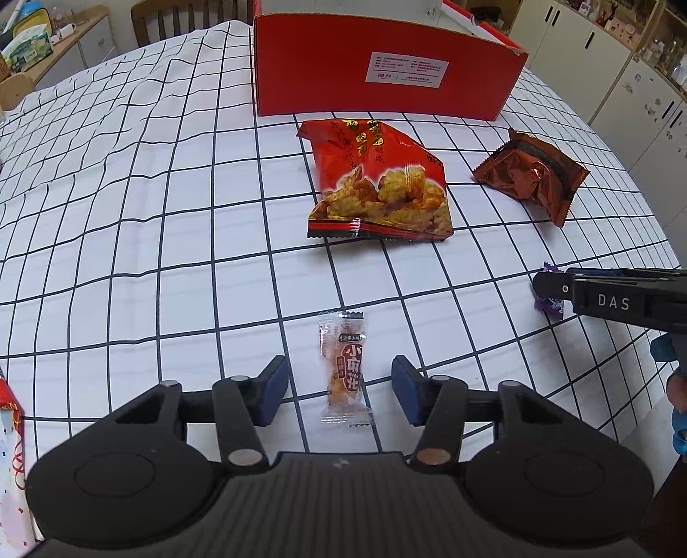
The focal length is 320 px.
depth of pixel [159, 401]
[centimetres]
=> 8.4 centimetres
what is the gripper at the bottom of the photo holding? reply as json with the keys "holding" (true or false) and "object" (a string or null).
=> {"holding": false, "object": null}
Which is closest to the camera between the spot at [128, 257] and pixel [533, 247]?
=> the spot at [128, 257]
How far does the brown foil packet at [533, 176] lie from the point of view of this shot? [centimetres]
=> 22.5 centimetres
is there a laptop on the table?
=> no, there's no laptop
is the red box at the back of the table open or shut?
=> the red box is open at the top.
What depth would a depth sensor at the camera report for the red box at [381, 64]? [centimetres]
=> 23.9 centimetres
